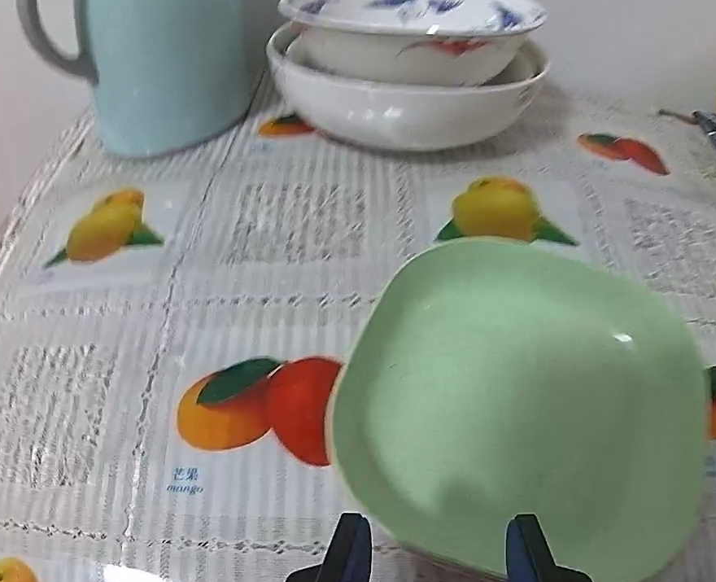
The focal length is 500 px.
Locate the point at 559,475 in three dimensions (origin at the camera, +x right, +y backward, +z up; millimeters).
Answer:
(80, -179, -73)

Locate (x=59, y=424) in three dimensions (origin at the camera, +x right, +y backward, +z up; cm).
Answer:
(-14.9, -20.9, -5.5)

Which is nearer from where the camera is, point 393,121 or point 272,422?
point 272,422

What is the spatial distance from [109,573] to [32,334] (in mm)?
148

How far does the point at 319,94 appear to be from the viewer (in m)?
0.286

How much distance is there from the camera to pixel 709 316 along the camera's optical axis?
24.9 centimetres

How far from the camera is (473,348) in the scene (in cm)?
21.7

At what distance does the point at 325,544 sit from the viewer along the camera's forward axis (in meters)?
0.173

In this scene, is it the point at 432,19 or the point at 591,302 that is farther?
the point at 432,19

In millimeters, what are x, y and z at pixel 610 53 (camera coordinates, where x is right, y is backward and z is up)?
(237, -424, 257)

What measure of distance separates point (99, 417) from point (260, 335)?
3.49 inches

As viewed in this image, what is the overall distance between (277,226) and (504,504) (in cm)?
19.5

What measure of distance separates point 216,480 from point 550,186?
26.8cm

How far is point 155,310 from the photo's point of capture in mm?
250

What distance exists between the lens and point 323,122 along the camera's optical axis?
30.6 cm

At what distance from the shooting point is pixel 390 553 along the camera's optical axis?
17.1 centimetres

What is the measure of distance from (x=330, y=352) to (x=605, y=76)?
0.420 metres

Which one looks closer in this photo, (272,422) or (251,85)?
(272,422)

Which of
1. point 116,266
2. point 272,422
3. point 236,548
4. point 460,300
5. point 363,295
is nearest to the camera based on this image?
point 236,548

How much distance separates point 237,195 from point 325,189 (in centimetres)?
5.5

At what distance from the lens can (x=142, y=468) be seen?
19.5 centimetres

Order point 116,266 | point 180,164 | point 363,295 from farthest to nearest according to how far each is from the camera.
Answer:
point 180,164 > point 116,266 > point 363,295

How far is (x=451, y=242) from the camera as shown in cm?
22.2
